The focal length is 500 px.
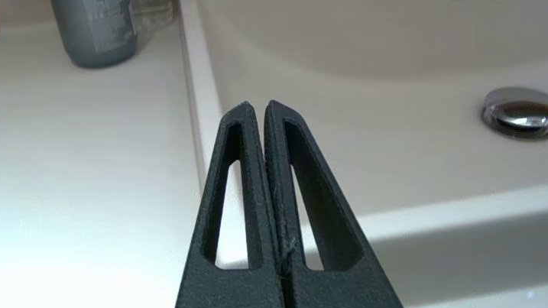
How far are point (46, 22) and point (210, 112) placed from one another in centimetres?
37.3

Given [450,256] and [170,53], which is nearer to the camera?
[450,256]

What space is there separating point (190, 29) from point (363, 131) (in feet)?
0.609

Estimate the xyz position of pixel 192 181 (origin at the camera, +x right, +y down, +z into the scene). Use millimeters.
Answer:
(-58, 19, 344)

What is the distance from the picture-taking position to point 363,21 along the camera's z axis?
512 millimetres

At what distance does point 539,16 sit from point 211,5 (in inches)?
13.52

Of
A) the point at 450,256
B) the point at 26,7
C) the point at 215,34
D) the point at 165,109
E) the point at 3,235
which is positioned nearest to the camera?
the point at 450,256

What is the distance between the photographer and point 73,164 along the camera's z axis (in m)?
0.359

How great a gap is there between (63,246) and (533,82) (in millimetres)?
489

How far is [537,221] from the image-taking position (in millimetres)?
251

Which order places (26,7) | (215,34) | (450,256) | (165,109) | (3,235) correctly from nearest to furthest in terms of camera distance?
(450,256), (3,235), (165,109), (215,34), (26,7)

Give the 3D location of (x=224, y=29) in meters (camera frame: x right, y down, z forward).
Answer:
(-0.050, -0.122, 0.481)

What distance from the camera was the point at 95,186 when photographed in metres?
0.341

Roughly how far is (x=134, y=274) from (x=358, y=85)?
330 millimetres

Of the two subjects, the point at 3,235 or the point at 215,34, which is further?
the point at 215,34

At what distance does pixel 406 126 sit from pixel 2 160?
359 millimetres

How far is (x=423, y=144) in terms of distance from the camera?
46.3 cm

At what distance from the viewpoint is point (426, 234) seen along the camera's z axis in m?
0.241

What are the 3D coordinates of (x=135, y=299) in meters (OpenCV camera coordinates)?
(-0.078, 0.081, 0.271)

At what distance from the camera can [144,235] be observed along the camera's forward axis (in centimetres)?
30.6

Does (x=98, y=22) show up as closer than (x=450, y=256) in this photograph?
No

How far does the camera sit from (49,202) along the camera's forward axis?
32.9cm

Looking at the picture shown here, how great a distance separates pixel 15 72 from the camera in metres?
0.470
